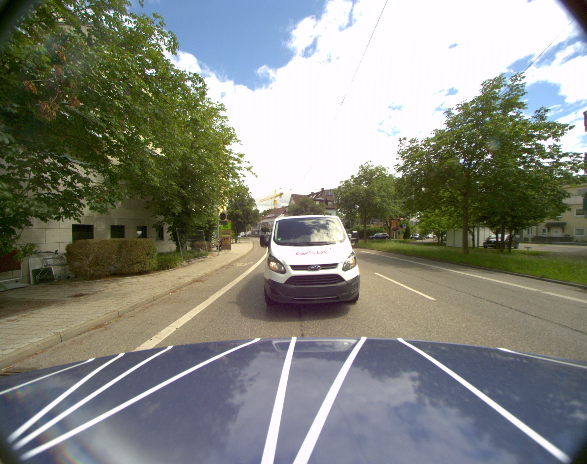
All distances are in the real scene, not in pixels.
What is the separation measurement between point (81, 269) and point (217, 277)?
14.1ft

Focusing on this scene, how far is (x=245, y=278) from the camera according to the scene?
798 centimetres

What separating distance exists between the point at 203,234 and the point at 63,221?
12320 mm

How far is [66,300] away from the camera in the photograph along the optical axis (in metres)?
5.61

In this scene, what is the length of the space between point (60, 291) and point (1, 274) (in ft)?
4.42

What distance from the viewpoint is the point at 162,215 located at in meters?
10.6

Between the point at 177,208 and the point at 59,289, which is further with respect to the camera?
the point at 177,208

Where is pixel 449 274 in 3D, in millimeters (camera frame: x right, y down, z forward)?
(6079, 1586, 8110)

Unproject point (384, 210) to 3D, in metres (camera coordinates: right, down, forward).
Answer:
(8.73, -2.28, 19.93)

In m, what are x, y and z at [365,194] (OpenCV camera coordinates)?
(6.74, -3.73, 19.53)

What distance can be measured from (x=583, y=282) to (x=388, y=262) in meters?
6.04

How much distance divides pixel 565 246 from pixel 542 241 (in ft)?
29.8

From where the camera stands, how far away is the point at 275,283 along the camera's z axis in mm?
3687

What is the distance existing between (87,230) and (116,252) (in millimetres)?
2433

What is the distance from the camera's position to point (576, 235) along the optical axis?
2972 cm

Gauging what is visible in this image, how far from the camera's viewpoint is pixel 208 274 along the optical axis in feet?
29.4

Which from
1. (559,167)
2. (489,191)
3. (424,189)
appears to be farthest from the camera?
(424,189)

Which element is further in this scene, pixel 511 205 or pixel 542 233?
pixel 542 233

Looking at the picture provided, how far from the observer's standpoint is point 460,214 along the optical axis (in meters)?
13.6

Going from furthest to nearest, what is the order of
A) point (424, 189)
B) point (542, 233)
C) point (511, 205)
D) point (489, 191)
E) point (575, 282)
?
point (542, 233), point (424, 189), point (489, 191), point (511, 205), point (575, 282)

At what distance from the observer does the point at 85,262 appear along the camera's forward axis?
6.82 metres

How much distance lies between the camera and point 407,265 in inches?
404

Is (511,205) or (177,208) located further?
(511,205)
